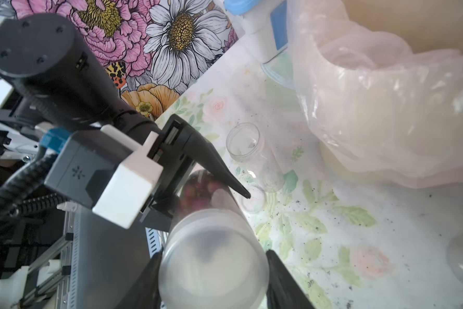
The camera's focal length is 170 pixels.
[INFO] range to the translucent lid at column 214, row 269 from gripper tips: 2cm
